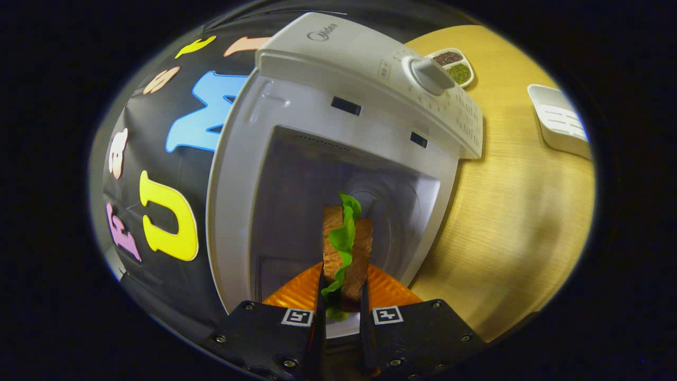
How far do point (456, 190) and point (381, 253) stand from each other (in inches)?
5.75

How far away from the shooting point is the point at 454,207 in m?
0.189

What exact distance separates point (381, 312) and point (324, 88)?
0.479 feet

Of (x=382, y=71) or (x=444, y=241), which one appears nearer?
(x=382, y=71)

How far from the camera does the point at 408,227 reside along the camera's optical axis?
20.1cm

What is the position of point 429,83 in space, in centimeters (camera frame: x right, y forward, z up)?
(6.4, 8.1, 8.9)

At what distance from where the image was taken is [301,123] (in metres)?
0.092

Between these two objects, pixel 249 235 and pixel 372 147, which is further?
pixel 372 147

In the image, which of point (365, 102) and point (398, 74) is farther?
point (365, 102)

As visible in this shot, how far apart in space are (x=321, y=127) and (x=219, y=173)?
6.9 centimetres

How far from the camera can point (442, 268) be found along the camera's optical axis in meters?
0.177

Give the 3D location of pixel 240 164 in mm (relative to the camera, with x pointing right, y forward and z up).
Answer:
(-55, 83, 19)

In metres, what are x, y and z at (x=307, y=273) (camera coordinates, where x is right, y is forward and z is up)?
(-0.024, 0.113, -0.067)

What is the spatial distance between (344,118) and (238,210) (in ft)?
0.308

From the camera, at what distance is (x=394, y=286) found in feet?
0.298

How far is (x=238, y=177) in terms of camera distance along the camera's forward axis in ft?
0.275

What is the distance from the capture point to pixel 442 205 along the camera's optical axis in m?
0.178

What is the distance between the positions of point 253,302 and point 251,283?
2.29 inches

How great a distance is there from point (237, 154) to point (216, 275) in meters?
0.102

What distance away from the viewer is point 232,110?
0.235 feet

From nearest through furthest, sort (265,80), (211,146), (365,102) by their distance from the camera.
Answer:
1. (265,80)
2. (365,102)
3. (211,146)

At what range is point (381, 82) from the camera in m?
0.077

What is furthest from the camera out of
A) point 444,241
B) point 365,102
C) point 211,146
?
point 211,146
